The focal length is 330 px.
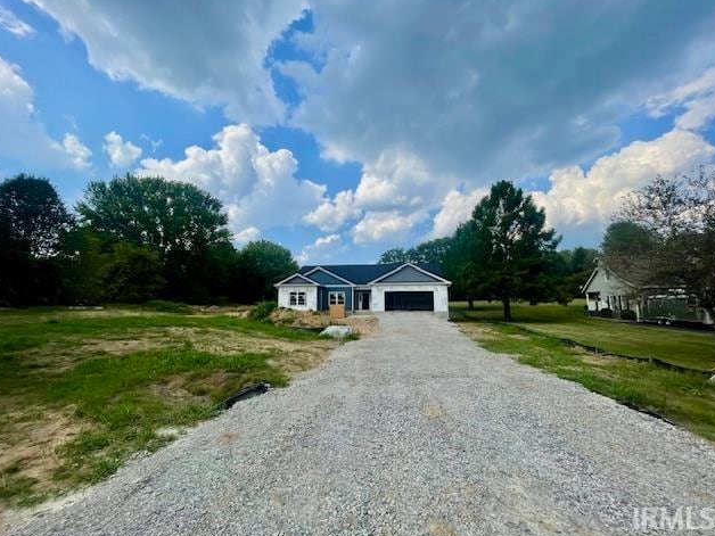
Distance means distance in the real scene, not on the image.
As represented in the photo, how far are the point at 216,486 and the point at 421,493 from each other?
2.26m

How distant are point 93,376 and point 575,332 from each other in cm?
2150

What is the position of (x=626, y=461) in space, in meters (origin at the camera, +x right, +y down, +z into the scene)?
(3.45, 2.48, 4.23)

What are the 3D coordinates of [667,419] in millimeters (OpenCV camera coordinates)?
(5368, 2626, 5724)

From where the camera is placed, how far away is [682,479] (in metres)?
3.83

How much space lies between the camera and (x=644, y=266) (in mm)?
12142

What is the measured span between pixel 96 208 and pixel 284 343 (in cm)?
4478

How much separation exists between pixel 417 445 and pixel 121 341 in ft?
39.2

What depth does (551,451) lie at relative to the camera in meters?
4.48

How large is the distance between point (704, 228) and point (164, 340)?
19.6 metres

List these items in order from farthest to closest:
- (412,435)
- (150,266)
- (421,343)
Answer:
(150,266) > (421,343) > (412,435)

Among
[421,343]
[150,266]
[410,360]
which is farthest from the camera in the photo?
[150,266]

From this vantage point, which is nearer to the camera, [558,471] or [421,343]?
[558,471]

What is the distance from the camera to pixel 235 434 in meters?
5.14

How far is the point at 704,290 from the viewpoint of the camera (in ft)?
37.9

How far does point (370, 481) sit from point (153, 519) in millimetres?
2176

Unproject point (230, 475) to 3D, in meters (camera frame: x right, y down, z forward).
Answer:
(-1.51, 2.47, 3.92)

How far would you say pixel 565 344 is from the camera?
1399 cm

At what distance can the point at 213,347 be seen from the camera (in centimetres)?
1155

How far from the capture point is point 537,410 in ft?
19.9

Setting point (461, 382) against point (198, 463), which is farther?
point (461, 382)

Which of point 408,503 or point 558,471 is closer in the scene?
point 408,503

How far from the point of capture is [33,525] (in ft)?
10.1
